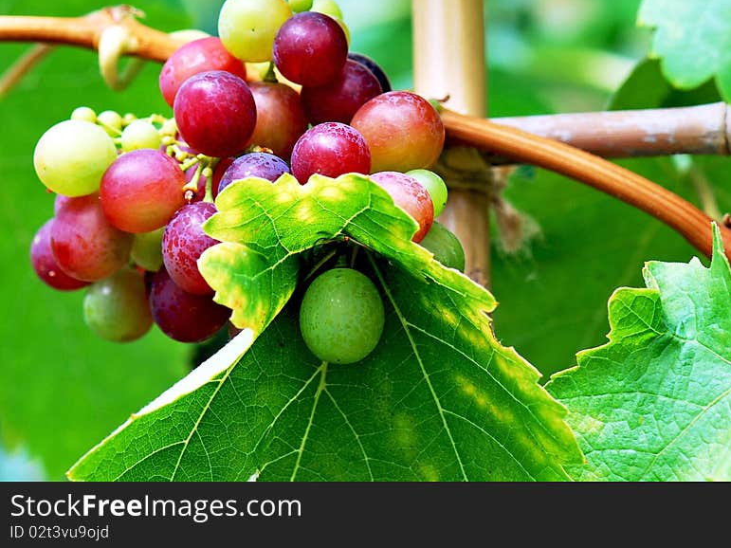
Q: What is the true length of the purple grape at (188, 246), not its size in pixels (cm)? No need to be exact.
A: 2
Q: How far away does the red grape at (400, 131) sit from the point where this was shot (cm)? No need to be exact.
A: 32
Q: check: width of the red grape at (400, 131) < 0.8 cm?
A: nope
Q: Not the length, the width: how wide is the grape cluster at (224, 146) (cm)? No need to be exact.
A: 9
